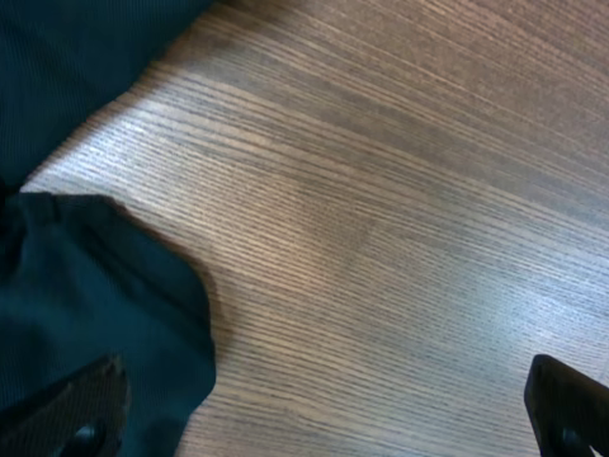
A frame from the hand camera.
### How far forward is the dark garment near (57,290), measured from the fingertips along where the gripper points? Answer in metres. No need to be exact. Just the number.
0.04

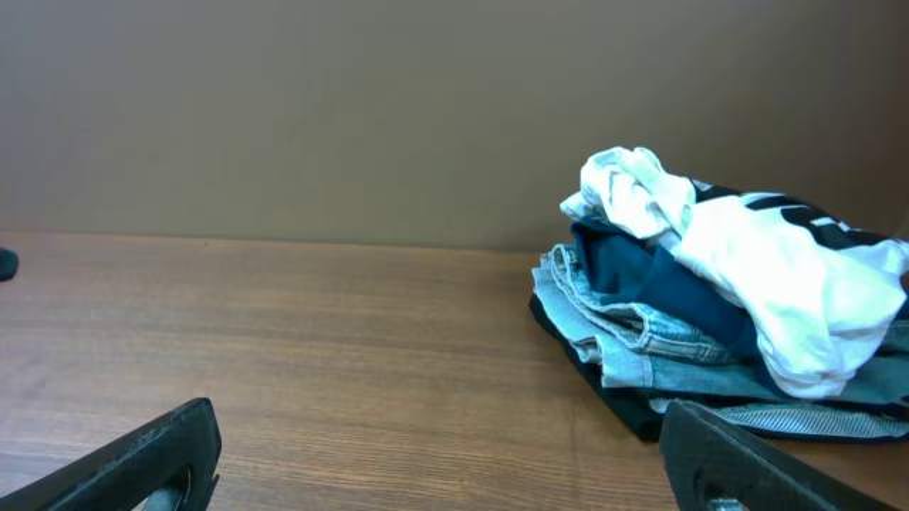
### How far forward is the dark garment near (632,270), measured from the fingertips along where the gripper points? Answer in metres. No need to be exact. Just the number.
0.26

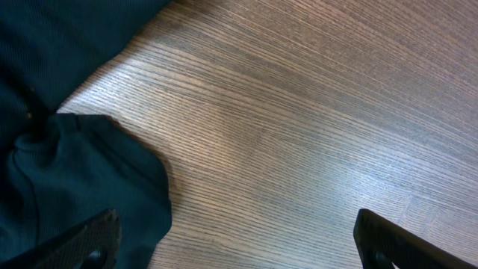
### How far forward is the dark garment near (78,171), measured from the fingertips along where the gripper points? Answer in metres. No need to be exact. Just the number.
0.04

